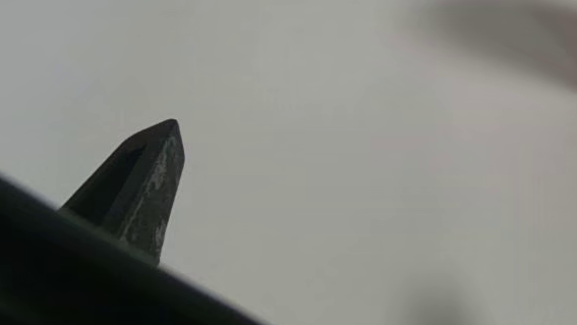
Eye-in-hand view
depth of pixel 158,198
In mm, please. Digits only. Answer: 113
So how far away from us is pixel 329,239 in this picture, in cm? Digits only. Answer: 22.2
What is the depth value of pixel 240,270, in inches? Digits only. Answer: 8.6
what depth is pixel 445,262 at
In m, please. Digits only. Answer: 0.207
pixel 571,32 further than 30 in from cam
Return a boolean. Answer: false
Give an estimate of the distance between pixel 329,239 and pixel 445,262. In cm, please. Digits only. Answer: 4.0
